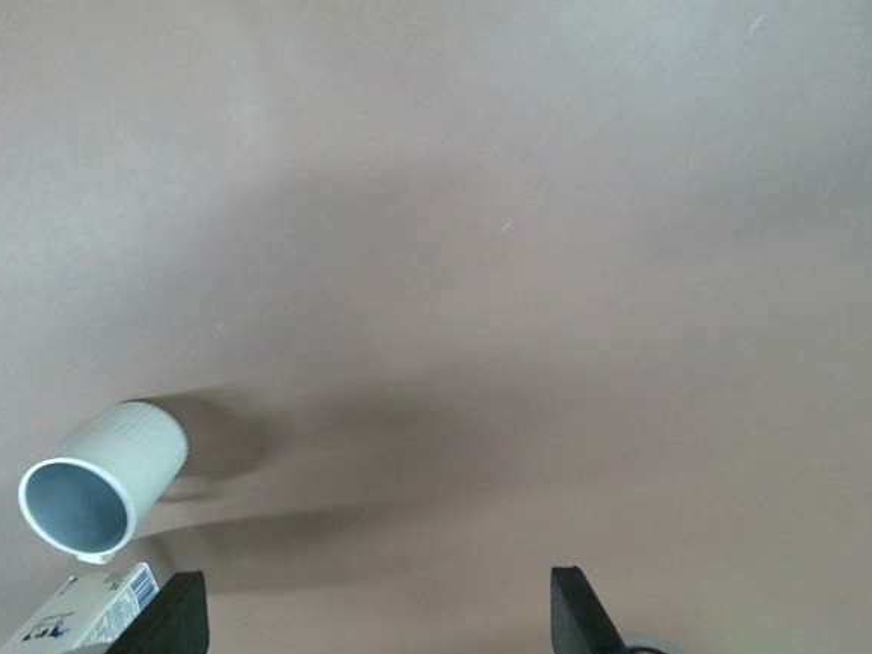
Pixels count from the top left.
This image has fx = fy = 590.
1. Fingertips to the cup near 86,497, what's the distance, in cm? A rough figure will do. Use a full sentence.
Right now, the cup near 86,497 is 37 centimetres from the gripper tips.
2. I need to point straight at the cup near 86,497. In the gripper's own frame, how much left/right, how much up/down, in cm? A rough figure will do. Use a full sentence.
To center the cup near 86,497 on the tool axis, the gripper moves 24 centimetres to the left and 7 centimetres down.
